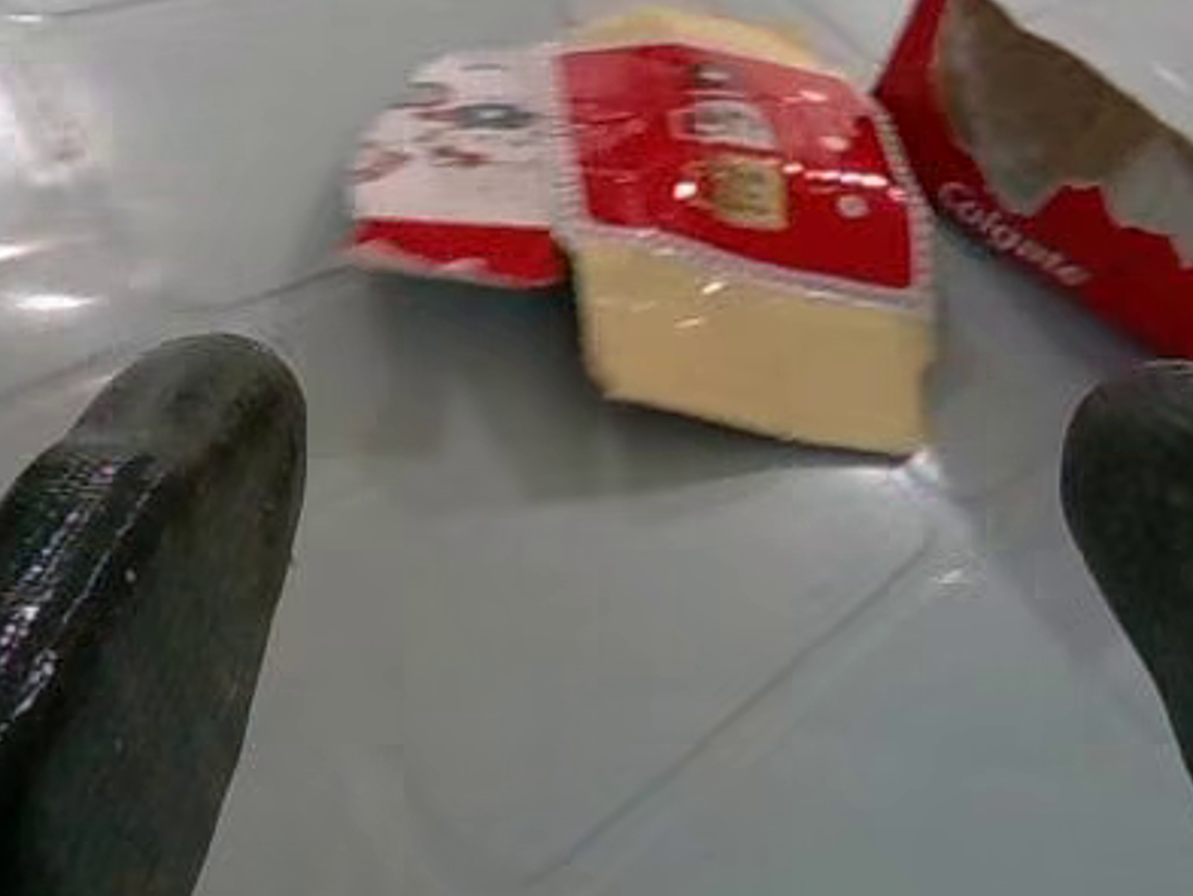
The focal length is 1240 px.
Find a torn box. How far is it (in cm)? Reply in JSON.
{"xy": [1088, 186], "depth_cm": 25.4}
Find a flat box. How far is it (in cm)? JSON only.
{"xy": [708, 198], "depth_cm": 23.9}
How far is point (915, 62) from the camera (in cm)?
28.9
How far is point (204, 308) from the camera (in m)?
0.212
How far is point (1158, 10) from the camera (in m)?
0.439
